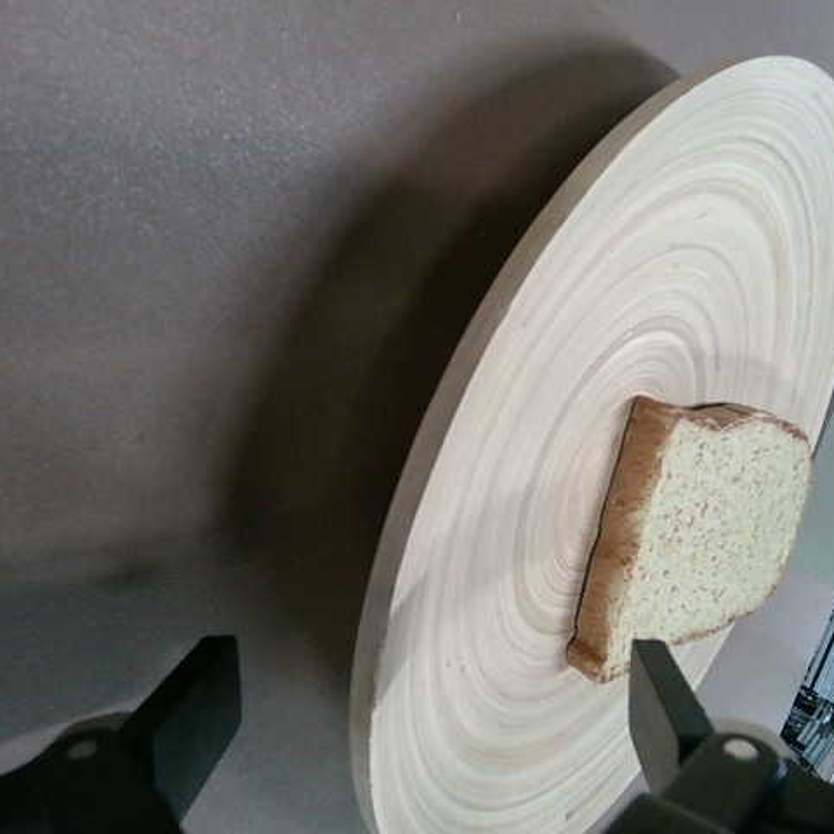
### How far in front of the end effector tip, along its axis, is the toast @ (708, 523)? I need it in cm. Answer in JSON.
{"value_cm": 12.1}

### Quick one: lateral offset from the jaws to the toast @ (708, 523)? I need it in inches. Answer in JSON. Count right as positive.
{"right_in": 4.2}

